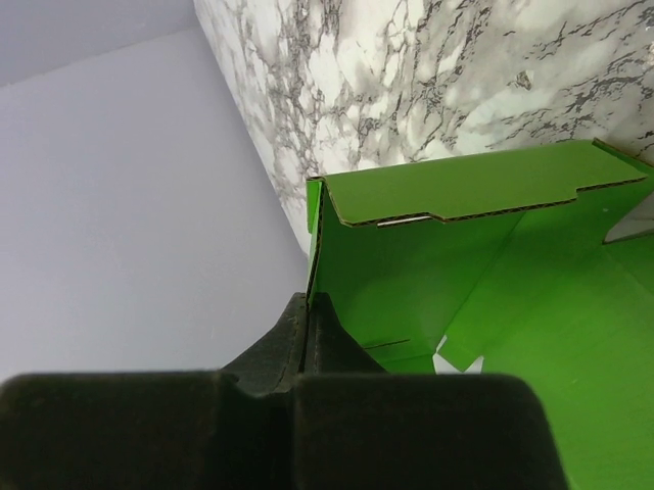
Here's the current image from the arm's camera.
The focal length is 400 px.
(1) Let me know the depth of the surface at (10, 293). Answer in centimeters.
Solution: 65.6 centimeters
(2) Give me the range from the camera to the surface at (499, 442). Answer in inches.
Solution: 1.2 inches
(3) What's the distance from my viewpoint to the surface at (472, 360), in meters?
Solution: 0.227 meters
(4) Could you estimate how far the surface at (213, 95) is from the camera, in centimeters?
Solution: 74.9 centimeters
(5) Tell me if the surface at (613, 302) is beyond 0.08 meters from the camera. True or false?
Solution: true
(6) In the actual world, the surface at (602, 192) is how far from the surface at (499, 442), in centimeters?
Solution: 11.4 centimeters
